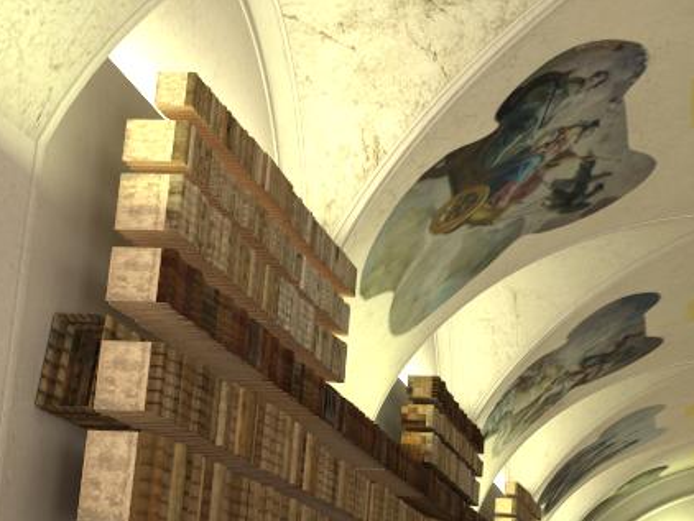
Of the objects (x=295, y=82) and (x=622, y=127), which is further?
(x=622, y=127)

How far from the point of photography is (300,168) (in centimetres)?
1178

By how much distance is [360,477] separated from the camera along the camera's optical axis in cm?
1185

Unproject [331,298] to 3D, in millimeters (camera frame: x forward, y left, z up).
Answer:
(10723, 109, -278)

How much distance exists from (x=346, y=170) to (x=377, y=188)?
28 centimetres

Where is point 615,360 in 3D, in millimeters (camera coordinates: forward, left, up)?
(22037, -4110, -1526)

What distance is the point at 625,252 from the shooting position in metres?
17.7

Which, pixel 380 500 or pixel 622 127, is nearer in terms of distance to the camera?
pixel 380 500

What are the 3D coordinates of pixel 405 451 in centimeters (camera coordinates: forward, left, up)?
(1371, -55, -180)

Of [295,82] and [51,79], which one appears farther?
[295,82]

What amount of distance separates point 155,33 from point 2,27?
2.39 m

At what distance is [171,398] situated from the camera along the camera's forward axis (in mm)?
7591

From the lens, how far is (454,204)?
43.0 ft

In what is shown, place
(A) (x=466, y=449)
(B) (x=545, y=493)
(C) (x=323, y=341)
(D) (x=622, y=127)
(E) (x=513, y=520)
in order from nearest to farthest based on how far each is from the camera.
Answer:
(C) (x=323, y=341) < (D) (x=622, y=127) < (A) (x=466, y=449) < (E) (x=513, y=520) < (B) (x=545, y=493)

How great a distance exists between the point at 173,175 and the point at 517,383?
41.1ft

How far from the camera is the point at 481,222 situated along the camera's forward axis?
1390 centimetres

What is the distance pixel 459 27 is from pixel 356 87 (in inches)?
37.8

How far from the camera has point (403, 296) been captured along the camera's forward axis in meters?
13.8

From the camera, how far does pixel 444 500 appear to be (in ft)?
52.4

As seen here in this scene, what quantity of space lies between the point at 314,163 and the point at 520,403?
9.73m

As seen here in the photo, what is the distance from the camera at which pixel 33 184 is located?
731 centimetres

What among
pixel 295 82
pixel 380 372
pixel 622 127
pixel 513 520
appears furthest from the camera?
pixel 513 520

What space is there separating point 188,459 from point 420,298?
259 inches
